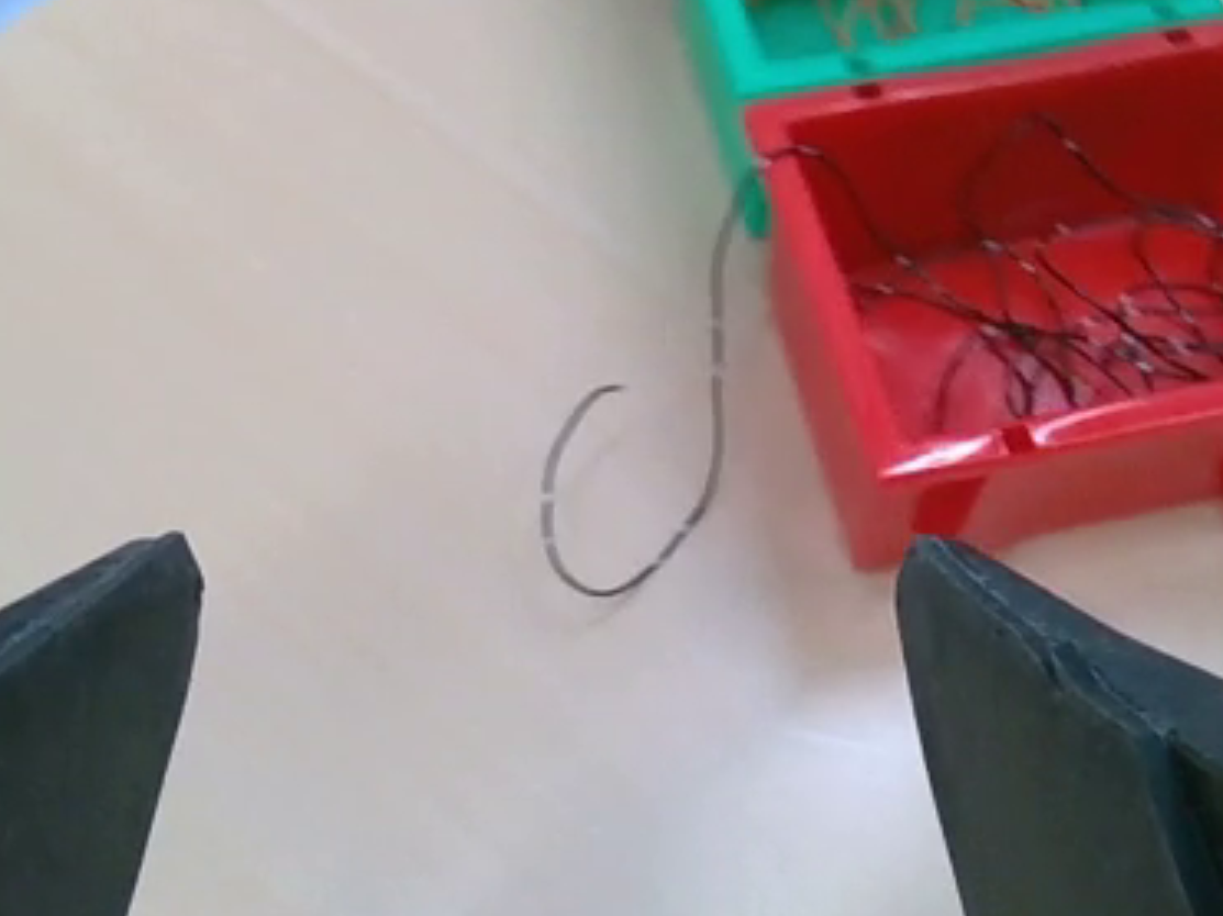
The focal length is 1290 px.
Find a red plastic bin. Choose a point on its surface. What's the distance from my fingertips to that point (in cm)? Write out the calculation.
Where the fingertips would meet: pixel (545, 562), depth ≈ 14.9 cm
Red plastic bin: pixel (1155, 321), depth ≈ 39.7 cm
Ahead = object depth - fingertip depth = 39.7 - 14.9 = 24.8 cm
Right of the fingertips ≈ 17.8 cm
Down from the fingertips ≈ -4.7 cm
Straight-line distance = sqrt(ahead^2 + right^2 + down^2) = sqrt(24.8^2 + 17.8^2 + (-4.7)^2) = 30.9 cm
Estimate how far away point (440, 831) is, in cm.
33.4
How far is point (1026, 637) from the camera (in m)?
0.108
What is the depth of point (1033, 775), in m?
0.105
